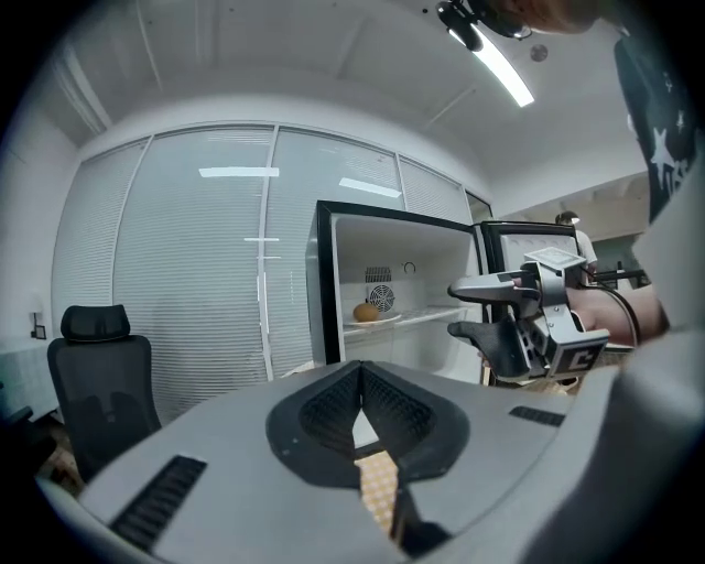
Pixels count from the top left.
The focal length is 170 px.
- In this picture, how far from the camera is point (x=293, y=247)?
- 96.6 centimetres
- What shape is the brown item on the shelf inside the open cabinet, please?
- It has a rounded, oval shape.
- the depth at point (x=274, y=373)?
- 85.9 centimetres
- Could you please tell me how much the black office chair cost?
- Sorry, the photo can't show its price.
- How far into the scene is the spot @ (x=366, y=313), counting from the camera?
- 35.3 centimetres
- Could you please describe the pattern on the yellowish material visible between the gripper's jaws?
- It has a yellow and white checkered pattern.
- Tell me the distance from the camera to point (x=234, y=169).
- 82.8 centimetres
